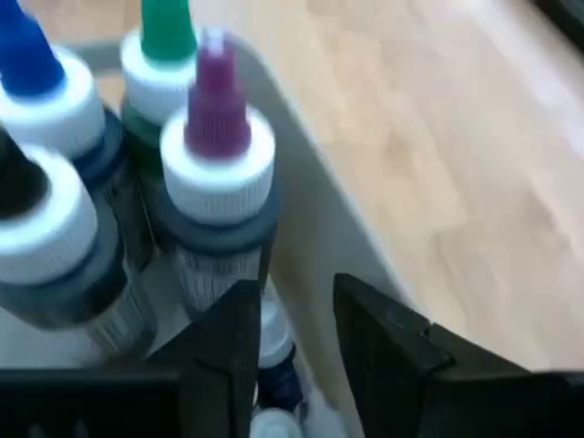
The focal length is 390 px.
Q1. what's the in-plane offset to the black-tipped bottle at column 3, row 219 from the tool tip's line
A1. left: 0.061 m and up: 0.029 m

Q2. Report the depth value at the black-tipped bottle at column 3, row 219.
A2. 0.076 m

